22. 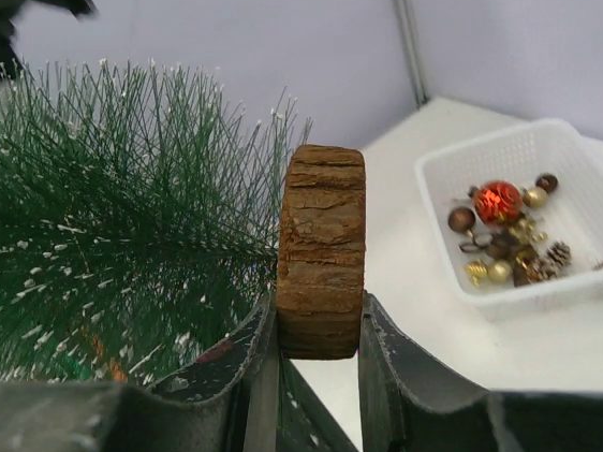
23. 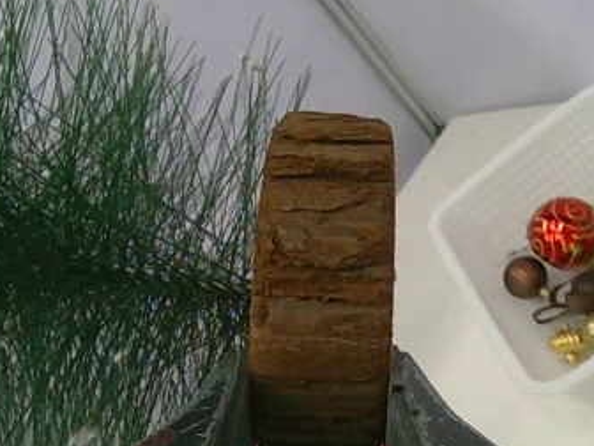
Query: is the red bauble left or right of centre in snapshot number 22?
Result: right
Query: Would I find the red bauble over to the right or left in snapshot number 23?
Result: right
